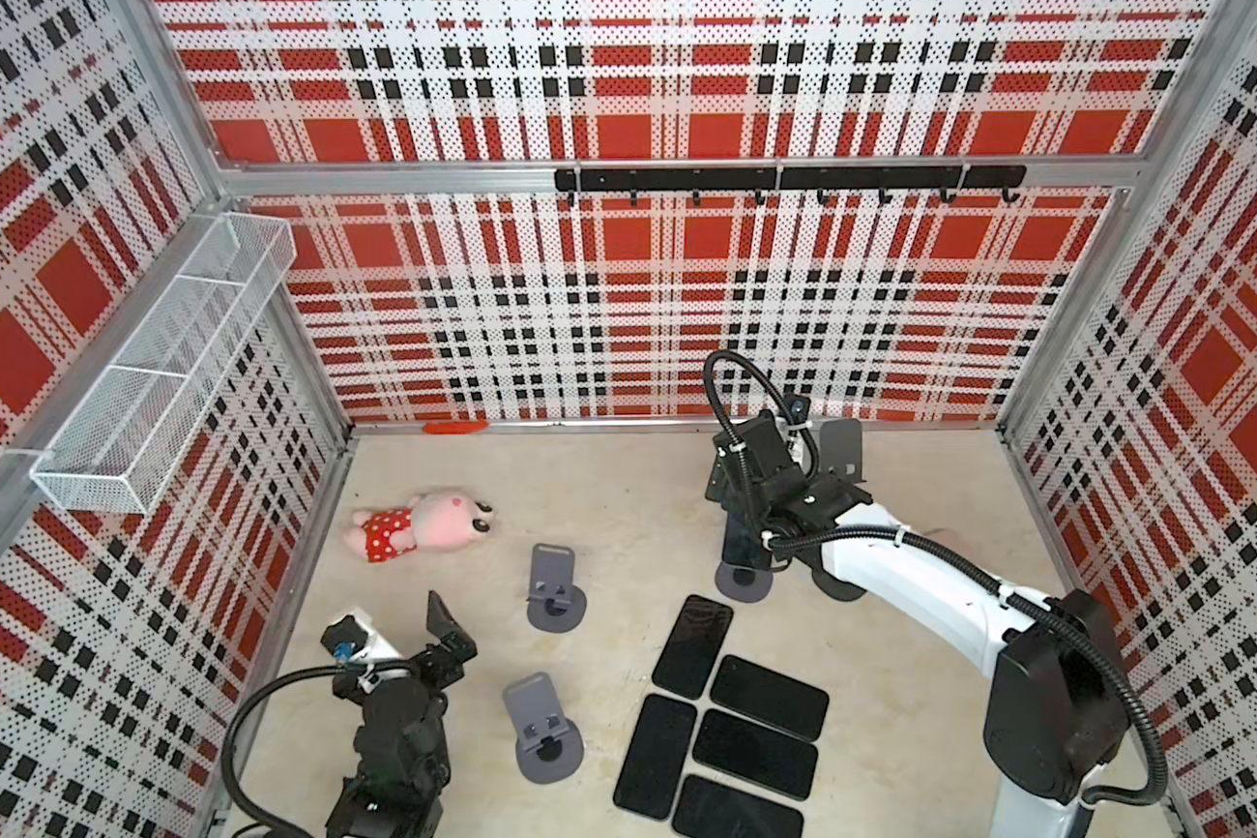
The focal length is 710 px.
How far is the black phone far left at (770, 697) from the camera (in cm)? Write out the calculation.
Opposite edges: (715, 676), (825, 718)
Actual size ≈ 15.2 cm
Size in the image = √((825 − 715)² + (718 − 676)²) = 118 px
Distance from the camera = focal length × actual size ÷ size in the image = 710 × 15.2 ÷ 118 = 91.5 cm
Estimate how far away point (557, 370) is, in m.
1.21
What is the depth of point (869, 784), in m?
0.87
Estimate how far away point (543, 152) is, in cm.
90.7
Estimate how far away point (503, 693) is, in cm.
81.6
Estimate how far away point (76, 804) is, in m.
0.70
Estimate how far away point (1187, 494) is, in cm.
87.5
